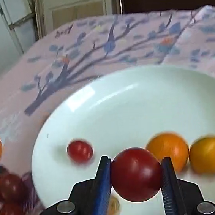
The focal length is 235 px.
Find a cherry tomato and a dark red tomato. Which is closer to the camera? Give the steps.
Cherry tomato: pixel (80, 151), depth ≈ 25.6 cm
Dark red tomato: pixel (136, 174), depth ≈ 11.1 cm
Depths: 11.1 < 25.6
Answer: dark red tomato
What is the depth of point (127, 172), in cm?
11.1
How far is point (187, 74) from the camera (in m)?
0.323
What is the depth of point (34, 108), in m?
0.392
